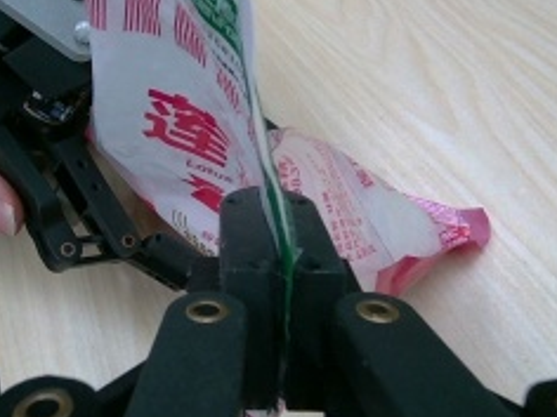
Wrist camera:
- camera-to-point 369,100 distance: 26.5 cm
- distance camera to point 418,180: 24.0 cm
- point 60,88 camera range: 16.4 cm
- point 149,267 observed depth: 19.8 cm
